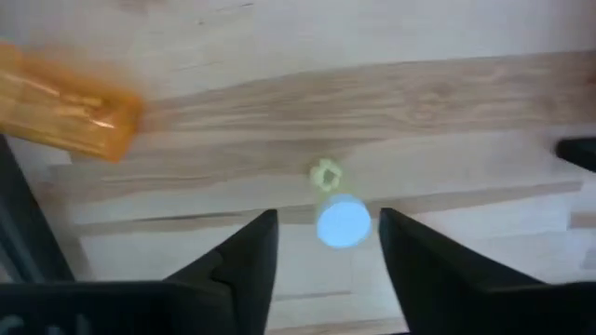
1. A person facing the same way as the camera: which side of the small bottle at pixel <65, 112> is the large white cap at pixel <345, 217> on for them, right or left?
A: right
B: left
A
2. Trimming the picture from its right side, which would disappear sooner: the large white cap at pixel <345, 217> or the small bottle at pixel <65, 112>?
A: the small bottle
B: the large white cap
B
